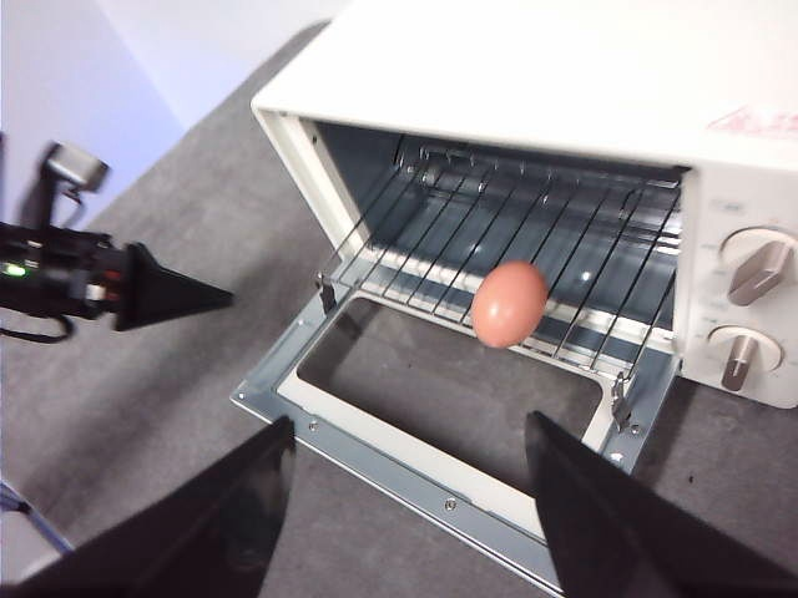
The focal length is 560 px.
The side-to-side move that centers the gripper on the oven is 74 millimeters to the right.
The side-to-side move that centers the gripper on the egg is 62 millimeters to the right.
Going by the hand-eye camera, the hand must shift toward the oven up.
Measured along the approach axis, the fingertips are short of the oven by 182 millimeters.
